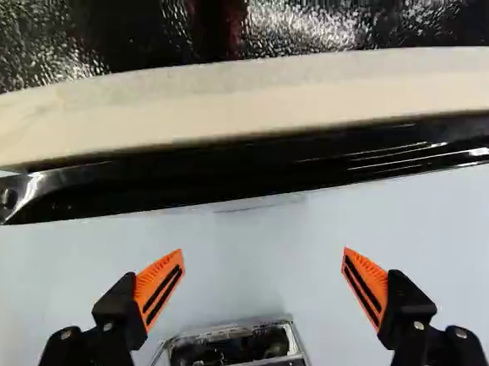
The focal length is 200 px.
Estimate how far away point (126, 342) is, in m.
0.098
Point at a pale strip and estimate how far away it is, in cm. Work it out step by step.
Location: (262, 98)
Edge pixels: (250, 60), (259, 135)
Size in pixels = sqrt((259 - 250)**2 + (135 - 60)**2) = 76 px
True size ~ 5.4 cm
Depth = focal length * true size / size in pixels = 200 * 5.4 / 76 = 14.2 cm
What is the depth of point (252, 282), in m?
0.920
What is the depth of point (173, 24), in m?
0.141
